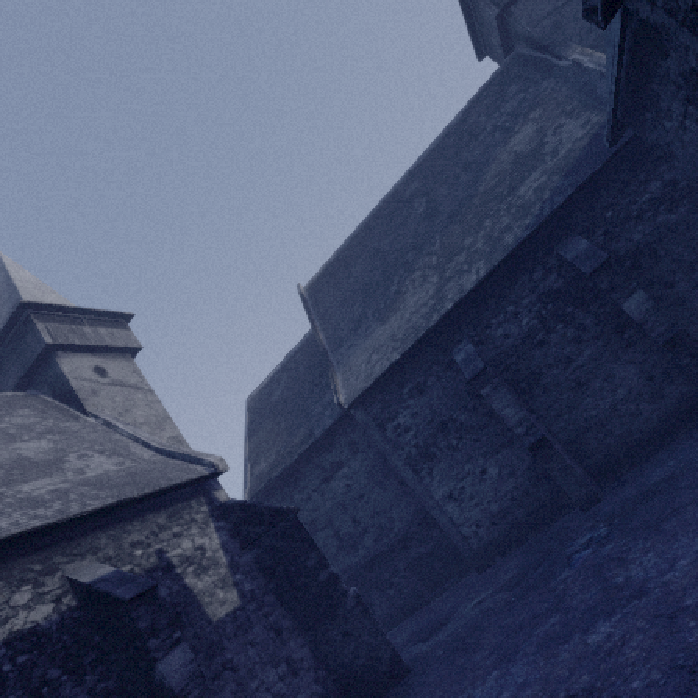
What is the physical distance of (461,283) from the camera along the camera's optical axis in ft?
52.6

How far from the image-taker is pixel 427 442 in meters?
16.6

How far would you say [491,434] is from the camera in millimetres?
15662

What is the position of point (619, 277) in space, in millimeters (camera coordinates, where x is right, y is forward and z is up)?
(7080, 13275, 1848)

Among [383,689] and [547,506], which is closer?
[383,689]

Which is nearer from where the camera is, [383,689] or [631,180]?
[383,689]

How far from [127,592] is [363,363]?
11.1m

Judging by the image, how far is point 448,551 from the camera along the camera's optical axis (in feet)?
55.6

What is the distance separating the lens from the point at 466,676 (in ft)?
29.7

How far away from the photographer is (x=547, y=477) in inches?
587

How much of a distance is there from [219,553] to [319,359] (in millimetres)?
10518

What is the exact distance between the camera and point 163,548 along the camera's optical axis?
36.0ft

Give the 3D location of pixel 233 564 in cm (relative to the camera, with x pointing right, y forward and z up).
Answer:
(-285, 1204, -534)

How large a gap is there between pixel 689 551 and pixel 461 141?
1609cm

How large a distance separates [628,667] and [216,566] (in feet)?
29.0

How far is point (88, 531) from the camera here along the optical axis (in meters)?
10.1

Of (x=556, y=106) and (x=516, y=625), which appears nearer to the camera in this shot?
(x=516, y=625)

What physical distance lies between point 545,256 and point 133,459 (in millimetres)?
13159

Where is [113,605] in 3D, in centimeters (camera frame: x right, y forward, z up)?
(-416, 854, -453)

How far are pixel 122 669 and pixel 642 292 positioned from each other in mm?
14283

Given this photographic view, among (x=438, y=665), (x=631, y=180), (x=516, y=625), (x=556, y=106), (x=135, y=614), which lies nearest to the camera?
(x=135, y=614)

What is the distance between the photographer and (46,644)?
8083 millimetres

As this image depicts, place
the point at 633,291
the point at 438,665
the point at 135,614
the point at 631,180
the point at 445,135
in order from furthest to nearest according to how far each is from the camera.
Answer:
the point at 445,135, the point at 631,180, the point at 633,291, the point at 438,665, the point at 135,614
